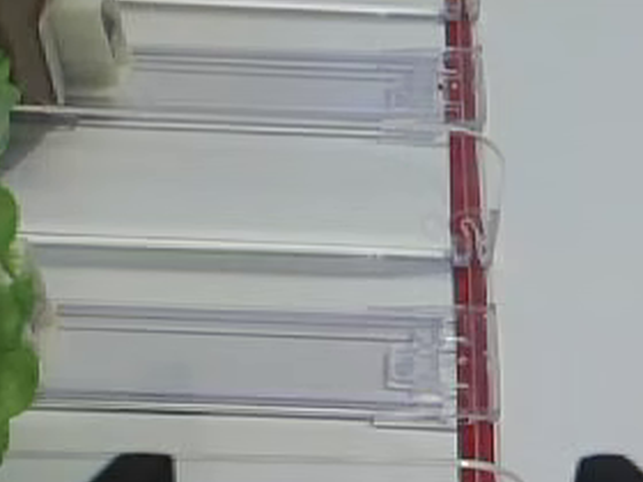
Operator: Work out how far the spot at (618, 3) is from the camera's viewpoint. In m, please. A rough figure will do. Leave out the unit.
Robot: 0.43
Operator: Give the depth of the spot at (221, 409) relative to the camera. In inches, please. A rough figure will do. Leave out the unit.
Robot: 13
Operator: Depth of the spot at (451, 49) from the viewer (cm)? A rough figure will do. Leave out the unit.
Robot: 41
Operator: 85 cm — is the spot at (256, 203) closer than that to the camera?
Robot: yes
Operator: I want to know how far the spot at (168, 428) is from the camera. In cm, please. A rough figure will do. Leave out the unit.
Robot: 31
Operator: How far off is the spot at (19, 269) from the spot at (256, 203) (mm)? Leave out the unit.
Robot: 102
